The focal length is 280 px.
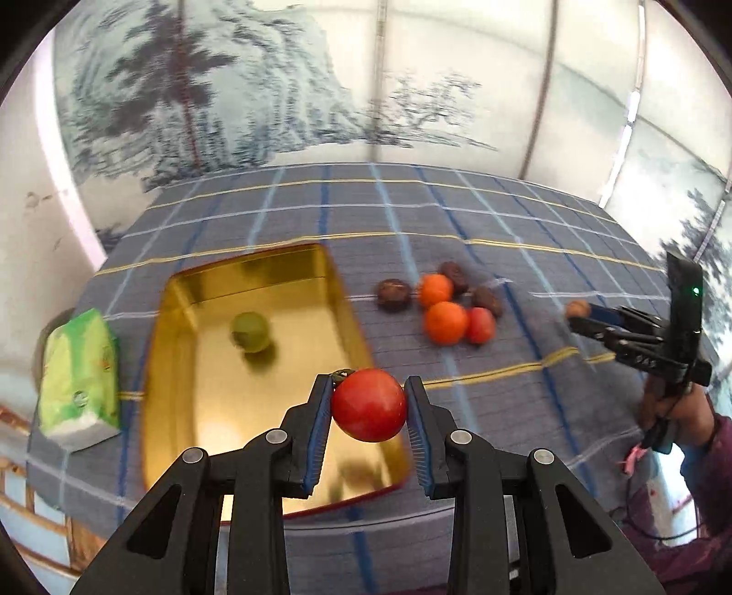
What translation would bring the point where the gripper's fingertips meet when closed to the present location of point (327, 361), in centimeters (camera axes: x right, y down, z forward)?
(-3.5, 1.2, 11.7)

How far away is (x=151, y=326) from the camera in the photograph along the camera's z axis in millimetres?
255

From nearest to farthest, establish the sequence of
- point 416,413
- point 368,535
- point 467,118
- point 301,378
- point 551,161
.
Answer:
1. point 416,413
2. point 368,535
3. point 301,378
4. point 467,118
5. point 551,161

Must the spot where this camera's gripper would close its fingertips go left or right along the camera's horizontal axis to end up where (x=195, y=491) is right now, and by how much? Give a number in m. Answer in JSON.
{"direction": "left", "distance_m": 0.042}

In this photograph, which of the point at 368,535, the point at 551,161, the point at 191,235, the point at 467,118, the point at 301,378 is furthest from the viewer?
the point at 551,161

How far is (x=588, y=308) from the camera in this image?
0.234m

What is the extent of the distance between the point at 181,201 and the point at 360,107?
0.496m

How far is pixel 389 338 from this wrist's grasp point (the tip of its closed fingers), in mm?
141

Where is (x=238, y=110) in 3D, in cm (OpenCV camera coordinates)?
(-32.4, -50.1, 52.3)

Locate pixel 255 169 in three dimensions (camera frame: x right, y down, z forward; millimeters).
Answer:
(-268, -336, 575)

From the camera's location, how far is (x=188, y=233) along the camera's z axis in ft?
1.255

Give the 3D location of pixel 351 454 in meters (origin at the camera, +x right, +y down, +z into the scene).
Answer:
(-0.012, 0.110, 0.193)

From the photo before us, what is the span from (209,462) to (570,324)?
0.297 m

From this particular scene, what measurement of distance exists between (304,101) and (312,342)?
63.5cm

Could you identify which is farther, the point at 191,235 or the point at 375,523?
the point at 191,235

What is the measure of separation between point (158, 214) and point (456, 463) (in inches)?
24.90

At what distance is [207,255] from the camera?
34.4cm

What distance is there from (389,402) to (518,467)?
53mm

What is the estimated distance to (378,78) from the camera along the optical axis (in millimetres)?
537

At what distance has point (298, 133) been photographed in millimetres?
617

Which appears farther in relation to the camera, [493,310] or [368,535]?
[493,310]

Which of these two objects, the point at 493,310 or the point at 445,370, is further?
the point at 493,310

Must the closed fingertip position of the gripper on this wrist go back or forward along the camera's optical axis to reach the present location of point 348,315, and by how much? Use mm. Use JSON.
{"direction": "forward", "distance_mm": 103}

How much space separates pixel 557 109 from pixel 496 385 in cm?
90.6

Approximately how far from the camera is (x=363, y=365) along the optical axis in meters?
0.214

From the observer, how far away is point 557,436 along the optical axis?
0.196 meters

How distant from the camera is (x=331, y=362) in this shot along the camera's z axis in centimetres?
24.7
